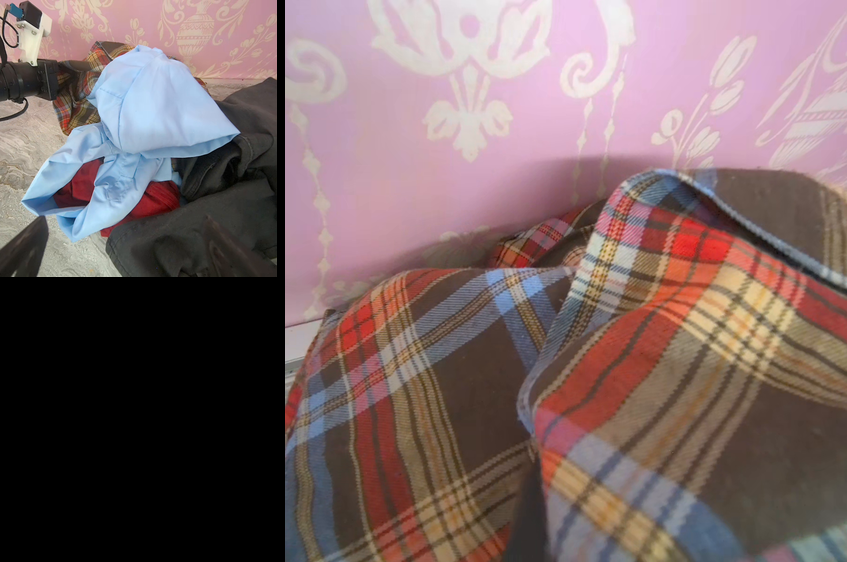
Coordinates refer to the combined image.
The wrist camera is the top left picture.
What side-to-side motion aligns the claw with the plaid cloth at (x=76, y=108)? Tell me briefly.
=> Roughly 11.0cm left.
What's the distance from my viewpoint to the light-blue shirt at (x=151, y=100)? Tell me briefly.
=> Somewhere near 22.0cm.
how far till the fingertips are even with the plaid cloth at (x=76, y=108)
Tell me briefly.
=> It's 31.3cm.
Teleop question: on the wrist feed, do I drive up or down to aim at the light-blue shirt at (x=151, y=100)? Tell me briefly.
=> Looks like up.
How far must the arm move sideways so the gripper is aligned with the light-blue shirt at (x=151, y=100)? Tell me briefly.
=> I'd say 4.5cm right.
